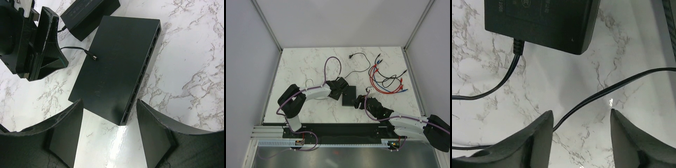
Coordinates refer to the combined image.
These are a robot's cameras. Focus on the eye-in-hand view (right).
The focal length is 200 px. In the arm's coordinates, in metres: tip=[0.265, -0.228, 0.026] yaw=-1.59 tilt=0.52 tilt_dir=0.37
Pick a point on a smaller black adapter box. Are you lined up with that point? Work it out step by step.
Smaller black adapter box: pixel (544, 2)
Going straight down, the gripper lands at: (585, 105)
Offset right in the picture ~ -0.011 m
Offset up in the picture ~ 0.077 m
Picture right, in the arm's axes = (cos(yaw), sin(yaw)) = (cos(-1.59), sin(-1.59)) = (-0.019, -1.000)
Picture up, in the arm's axes = (-sin(yaw), cos(yaw)) = (1.000, -0.019)
Move = offset right * picture right + offset up * picture up = -0.011 * (-0.019, -1.000) + 0.077 * (1.000, -0.019) = (0.077, 0.010) m
Target = tip + move = (0.265, -0.228) + (0.077, 0.010) = (0.342, -0.218) m
Length of the move = sqrt(0.077**2 + 0.010**2) = 0.078 m
Lined up (within 0.02 m)? 0.078 >= 0.02, so no
